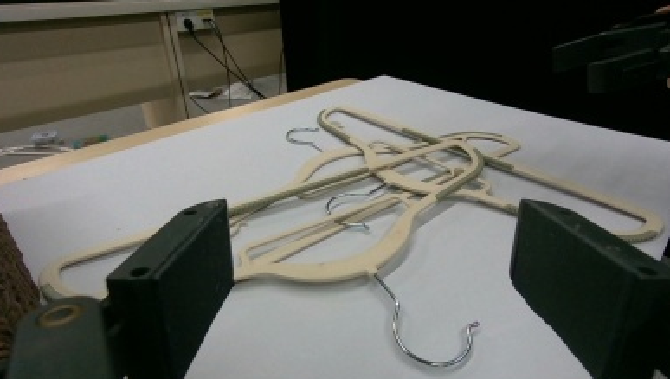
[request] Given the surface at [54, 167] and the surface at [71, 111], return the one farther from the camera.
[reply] It's the surface at [71, 111].
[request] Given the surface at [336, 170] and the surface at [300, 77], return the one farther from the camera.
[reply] It's the surface at [300, 77].
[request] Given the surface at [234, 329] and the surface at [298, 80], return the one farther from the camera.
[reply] It's the surface at [298, 80].
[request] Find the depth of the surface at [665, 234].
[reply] The surface at [665, 234] sits about 31.0 cm away.
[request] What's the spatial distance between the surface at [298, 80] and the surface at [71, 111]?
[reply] Close to 82.1 cm.
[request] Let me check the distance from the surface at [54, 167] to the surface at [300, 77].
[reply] The distance is about 119.0 cm.
